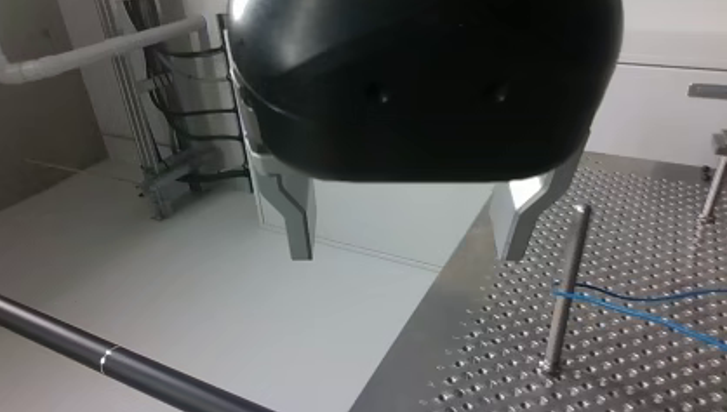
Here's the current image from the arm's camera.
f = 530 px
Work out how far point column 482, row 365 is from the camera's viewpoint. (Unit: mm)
~446 millimetres

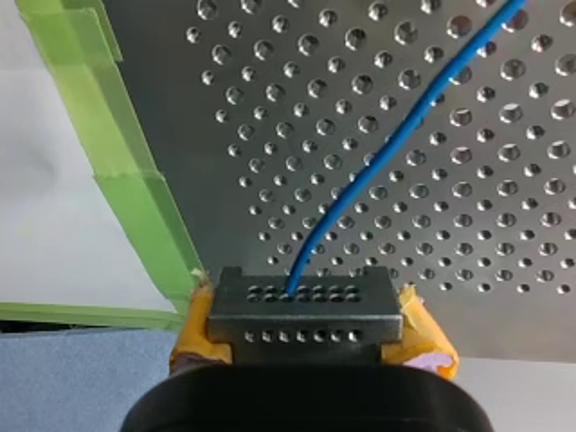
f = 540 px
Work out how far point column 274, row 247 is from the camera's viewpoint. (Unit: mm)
~326 millimetres

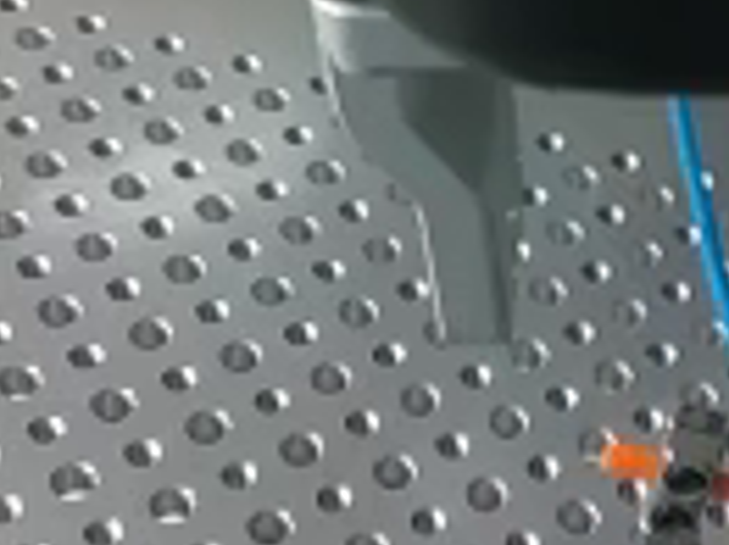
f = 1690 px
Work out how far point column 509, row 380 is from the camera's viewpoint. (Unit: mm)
~380 millimetres

